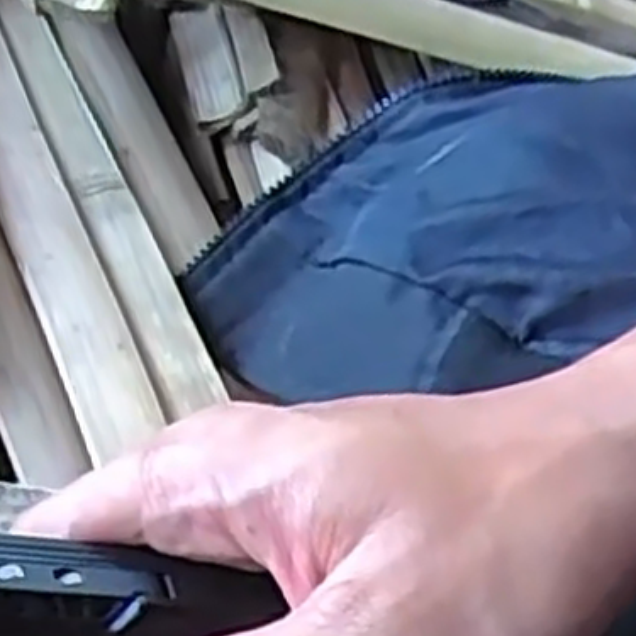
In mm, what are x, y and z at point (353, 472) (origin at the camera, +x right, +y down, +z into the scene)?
(6, 28, 217)

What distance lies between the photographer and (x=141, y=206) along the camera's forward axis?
444 mm

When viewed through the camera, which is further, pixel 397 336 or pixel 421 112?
pixel 421 112

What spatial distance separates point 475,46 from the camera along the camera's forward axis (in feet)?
1.618

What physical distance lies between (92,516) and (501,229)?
172mm

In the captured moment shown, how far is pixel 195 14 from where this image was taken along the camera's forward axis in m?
0.560

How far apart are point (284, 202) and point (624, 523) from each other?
0.782 feet

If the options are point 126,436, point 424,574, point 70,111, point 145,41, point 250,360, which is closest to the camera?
point 424,574

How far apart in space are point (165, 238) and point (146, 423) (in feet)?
0.318

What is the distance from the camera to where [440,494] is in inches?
8.44

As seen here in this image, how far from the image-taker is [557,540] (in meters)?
0.213

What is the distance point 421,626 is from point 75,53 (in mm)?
347

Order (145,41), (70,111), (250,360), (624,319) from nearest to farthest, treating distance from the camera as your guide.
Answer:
(624,319) → (250,360) → (70,111) → (145,41)

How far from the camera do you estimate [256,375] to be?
402 mm

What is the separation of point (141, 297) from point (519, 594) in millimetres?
228

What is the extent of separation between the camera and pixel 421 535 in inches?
8.26

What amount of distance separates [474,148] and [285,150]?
122 mm

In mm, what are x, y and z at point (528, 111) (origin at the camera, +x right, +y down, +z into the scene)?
(66, -65, 384)

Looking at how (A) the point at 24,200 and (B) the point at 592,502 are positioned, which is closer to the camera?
(B) the point at 592,502

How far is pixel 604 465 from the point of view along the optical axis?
0.733ft

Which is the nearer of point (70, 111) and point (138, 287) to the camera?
point (138, 287)

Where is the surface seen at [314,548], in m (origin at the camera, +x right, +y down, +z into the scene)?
(-0.001, 0.042, 0.218)

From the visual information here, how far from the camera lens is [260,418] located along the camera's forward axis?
0.745ft
